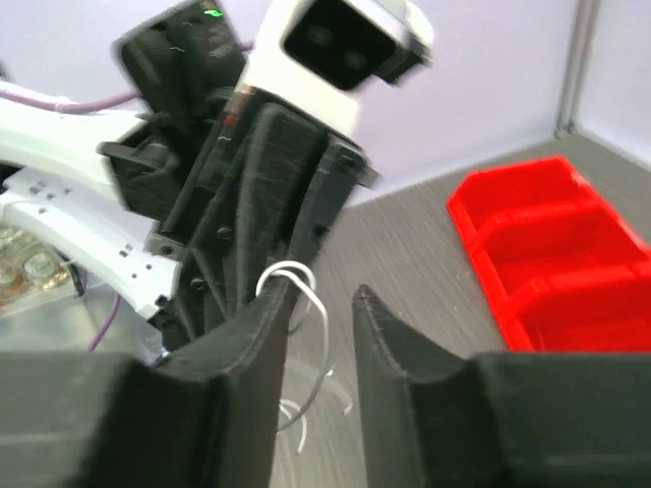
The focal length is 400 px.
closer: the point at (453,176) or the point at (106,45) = the point at (106,45)
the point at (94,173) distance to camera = 293 millimeters
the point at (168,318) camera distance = 438 millimeters
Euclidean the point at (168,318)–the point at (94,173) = 198 millimeters
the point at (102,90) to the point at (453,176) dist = 603 millimeters
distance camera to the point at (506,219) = 518 millimeters
